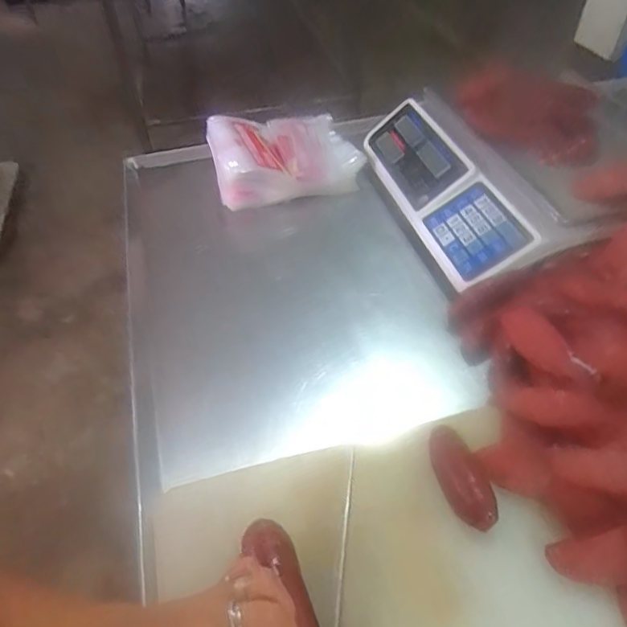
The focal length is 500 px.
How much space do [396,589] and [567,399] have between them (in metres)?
0.198

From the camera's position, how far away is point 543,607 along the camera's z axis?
33.2 centimetres

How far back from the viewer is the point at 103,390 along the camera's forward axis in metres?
1.583

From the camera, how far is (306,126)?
0.805 metres

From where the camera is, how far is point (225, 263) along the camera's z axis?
2.419ft

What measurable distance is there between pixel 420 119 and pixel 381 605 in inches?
24.28

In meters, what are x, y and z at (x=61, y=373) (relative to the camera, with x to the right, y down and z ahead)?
(-0.810, 0.192, 1.622)

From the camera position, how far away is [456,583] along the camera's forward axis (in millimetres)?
342

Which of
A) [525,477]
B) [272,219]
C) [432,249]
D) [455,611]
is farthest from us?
[272,219]

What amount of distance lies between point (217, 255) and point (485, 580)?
531 millimetres

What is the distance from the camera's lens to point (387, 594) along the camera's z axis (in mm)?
334

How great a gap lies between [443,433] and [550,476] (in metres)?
0.083

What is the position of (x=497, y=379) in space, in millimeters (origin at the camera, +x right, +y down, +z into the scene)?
(176, 63, 482)

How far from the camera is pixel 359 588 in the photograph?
334mm

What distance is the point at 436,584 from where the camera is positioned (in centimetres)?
34.1

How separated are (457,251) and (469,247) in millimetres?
13

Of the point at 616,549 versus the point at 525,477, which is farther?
the point at 525,477

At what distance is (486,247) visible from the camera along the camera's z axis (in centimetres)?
55.3

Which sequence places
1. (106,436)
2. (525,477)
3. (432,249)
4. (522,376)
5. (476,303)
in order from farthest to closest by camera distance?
(106,436)
(432,249)
(476,303)
(522,376)
(525,477)

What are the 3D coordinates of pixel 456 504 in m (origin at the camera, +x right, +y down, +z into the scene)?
(0.104, 0.139, 0.368)

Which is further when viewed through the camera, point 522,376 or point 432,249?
point 432,249

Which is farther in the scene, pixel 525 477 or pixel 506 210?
pixel 506 210

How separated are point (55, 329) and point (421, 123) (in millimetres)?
1473
